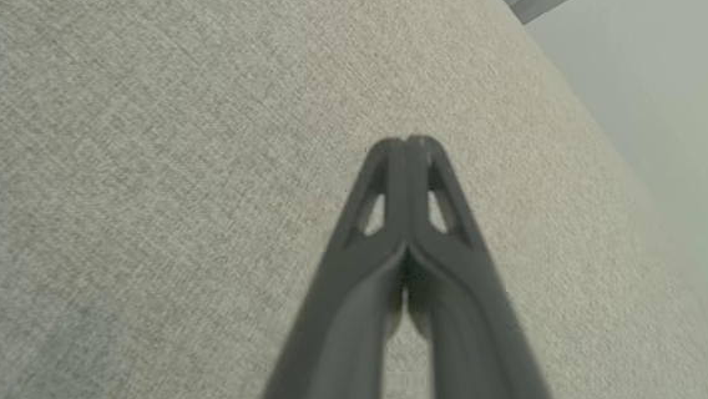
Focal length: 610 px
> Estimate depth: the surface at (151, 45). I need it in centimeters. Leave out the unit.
18.1
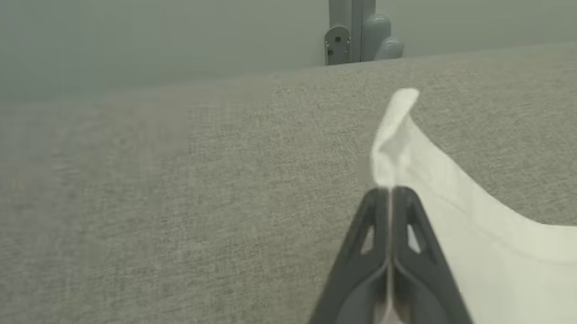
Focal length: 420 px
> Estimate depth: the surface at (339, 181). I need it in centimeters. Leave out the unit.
18.8
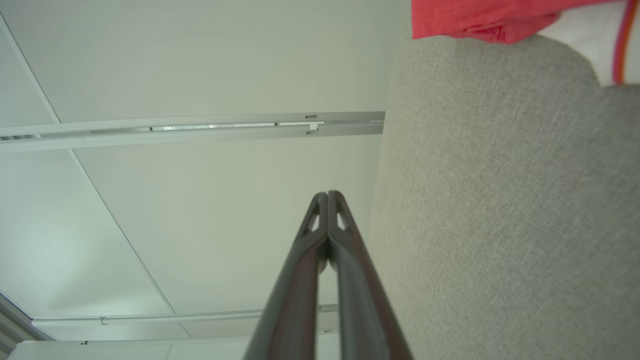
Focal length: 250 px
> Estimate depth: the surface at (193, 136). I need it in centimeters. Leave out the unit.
67.7
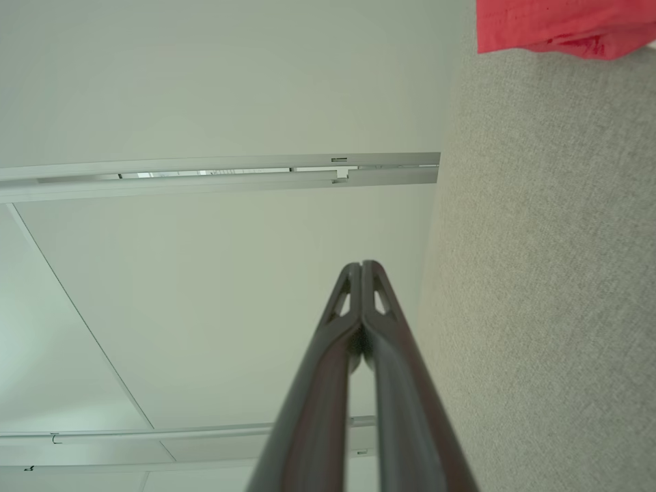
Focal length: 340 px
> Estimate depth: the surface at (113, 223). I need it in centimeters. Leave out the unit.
74.4
